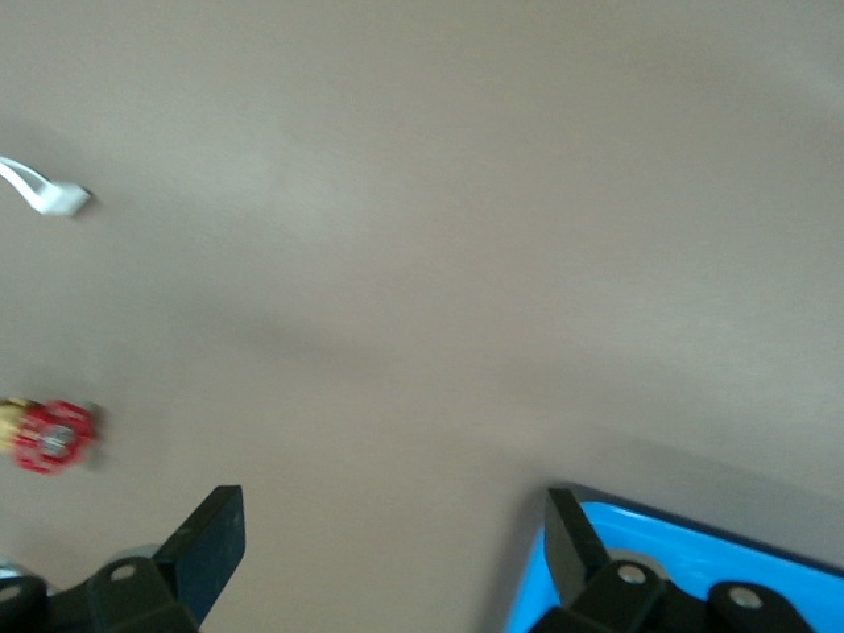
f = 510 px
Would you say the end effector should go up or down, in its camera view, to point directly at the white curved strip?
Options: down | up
up
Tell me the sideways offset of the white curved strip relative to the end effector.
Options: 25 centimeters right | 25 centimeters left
25 centimeters left
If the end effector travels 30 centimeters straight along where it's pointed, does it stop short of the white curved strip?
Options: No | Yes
No
